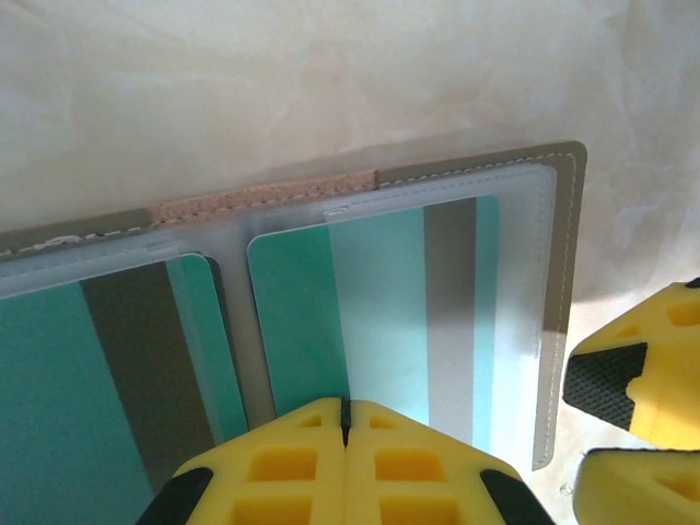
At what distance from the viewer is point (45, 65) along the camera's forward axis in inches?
2.48

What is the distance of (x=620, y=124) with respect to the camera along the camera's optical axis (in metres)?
0.121

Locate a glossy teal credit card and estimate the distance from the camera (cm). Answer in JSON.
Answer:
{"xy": [372, 295], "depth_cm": 9.1}

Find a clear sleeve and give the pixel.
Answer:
(516,328)

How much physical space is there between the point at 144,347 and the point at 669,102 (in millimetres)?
157

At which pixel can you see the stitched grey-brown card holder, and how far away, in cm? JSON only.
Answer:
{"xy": [562, 273], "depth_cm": 12.7}

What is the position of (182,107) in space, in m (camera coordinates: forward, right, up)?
(0.072, -0.027, 0.027)

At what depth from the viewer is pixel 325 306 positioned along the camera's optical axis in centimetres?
8.7

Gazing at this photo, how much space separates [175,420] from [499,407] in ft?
0.307

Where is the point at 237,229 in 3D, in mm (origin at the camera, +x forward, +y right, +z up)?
(80, -19, 7)

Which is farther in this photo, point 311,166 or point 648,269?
point 648,269

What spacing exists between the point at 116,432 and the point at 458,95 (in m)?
0.097

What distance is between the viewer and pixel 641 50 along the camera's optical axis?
0.383 ft

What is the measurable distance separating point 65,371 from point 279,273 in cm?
3.9

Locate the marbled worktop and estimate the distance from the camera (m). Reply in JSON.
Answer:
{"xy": [328, 77], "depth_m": 0.082}

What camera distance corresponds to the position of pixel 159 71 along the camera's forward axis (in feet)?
0.228

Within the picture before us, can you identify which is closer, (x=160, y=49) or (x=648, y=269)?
(x=160, y=49)

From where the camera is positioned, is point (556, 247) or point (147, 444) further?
point (556, 247)

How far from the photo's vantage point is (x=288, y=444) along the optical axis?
71mm

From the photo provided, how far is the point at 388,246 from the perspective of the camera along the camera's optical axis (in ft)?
0.295

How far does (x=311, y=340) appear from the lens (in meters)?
0.088
